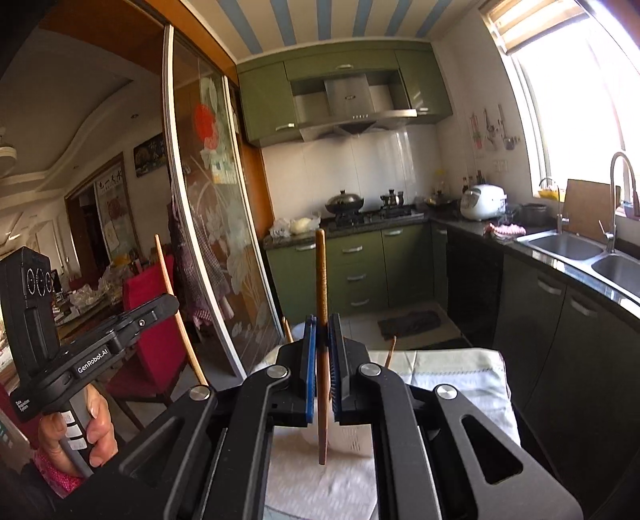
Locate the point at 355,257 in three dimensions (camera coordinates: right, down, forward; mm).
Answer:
(272, -50, 1811)

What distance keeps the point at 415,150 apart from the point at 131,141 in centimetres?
316.2

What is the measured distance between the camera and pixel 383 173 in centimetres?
211.2

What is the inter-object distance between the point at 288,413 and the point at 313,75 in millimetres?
2135

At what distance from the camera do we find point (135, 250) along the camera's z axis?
8.023 ft

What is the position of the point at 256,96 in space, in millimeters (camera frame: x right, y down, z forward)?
(-492, -1342, 1600)

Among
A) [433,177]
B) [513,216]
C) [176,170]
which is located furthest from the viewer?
[433,177]

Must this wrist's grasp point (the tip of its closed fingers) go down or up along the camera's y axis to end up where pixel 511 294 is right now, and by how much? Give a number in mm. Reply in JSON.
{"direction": "down", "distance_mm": 94}

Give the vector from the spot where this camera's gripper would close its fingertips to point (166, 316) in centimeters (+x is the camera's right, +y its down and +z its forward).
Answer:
(-12.5, 0.6, 4.2)

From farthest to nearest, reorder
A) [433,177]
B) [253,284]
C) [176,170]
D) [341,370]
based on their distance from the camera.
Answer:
[433,177] > [253,284] > [176,170] > [341,370]

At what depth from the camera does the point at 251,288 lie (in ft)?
4.898

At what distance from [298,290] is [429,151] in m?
1.786

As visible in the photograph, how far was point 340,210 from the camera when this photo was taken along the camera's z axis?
1902 millimetres

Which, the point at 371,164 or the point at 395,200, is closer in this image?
the point at 395,200

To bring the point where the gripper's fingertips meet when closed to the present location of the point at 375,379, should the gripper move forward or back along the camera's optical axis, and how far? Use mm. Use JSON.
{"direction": "back", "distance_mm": 55}

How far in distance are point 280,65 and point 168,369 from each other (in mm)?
2256

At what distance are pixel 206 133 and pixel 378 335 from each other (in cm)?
175.2

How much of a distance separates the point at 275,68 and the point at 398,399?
2.215 metres

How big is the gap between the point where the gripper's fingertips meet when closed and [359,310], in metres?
1.882

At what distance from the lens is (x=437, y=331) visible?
1590 millimetres

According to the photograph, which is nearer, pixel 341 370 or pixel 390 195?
pixel 341 370

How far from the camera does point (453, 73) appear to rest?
1345mm

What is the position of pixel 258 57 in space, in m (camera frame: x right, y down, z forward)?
(-0.497, -1.727, 1.473)

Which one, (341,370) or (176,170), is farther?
(176,170)

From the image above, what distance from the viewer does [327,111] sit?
195.1 centimetres

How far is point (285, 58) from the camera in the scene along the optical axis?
1480 mm

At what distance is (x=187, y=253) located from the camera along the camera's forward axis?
114.1cm
